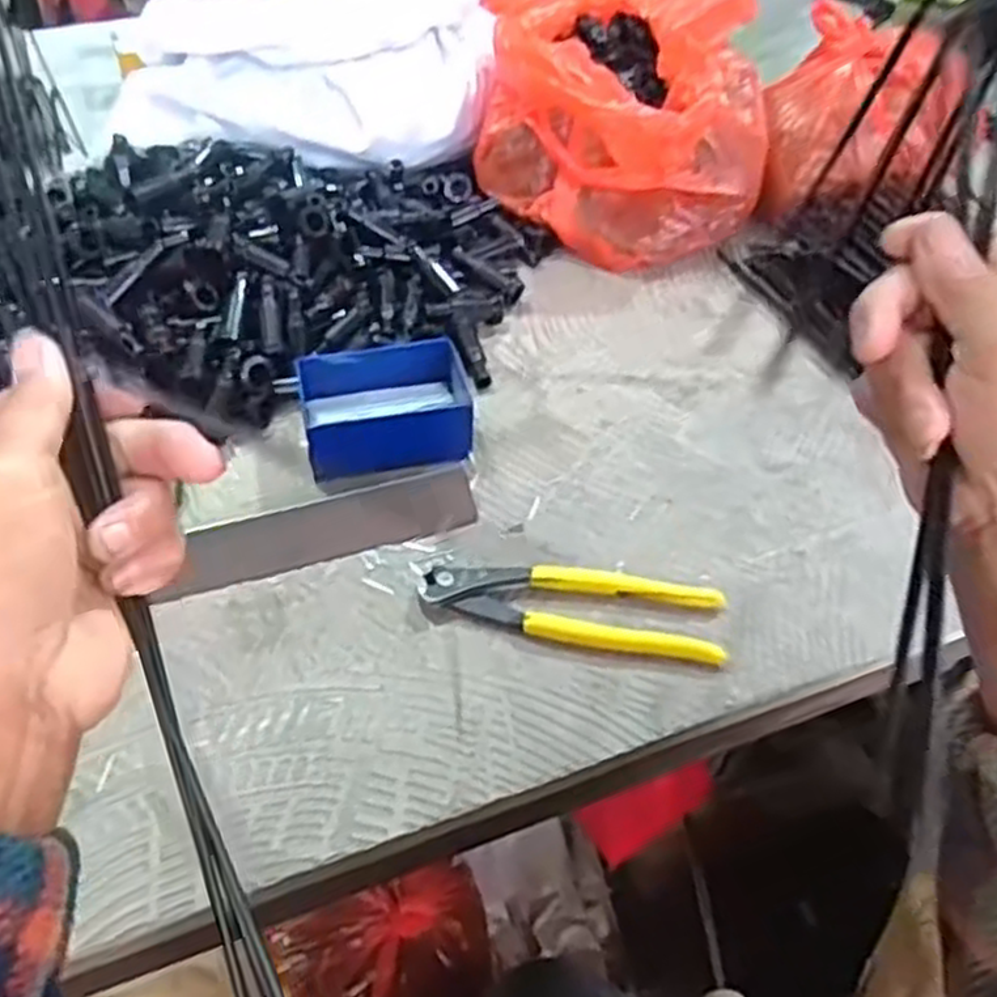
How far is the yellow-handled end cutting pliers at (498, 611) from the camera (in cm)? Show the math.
Edge pixels: (421, 605), (721, 648)
True span across the view ≈ 16.6 cm
Apparent span = √((721 − 421)² + (648 − 605)²) = 303 px
Focal length ≈ 930 px
Depth = focal length × true span / apparent span = 930 × 16.6 / 303 = 51.0 cm
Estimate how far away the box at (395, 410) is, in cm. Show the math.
Edge pixels: (303, 422), (473, 399)
True span across the view ≈ 11.4 cm
Apparent span = √((473 − 303)² + (422 − 399)²) = 172 px
Depth = focal length × true span / apparent span = 930 × 11.4 / 172 = 61.6 cm
